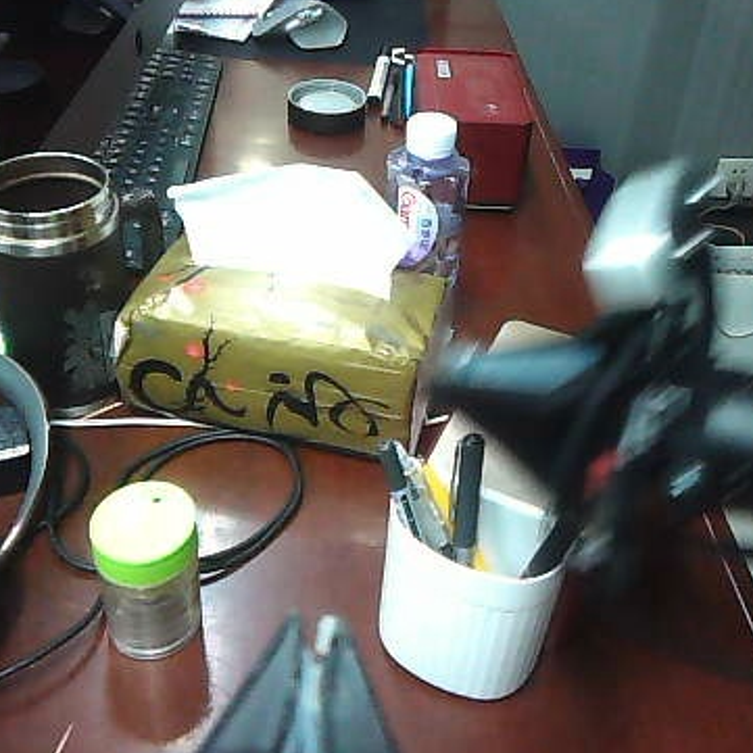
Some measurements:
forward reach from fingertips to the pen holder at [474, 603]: 10 inches
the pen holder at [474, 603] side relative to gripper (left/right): Right
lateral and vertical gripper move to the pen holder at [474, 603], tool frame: Right: 2 inches; down: 10 inches
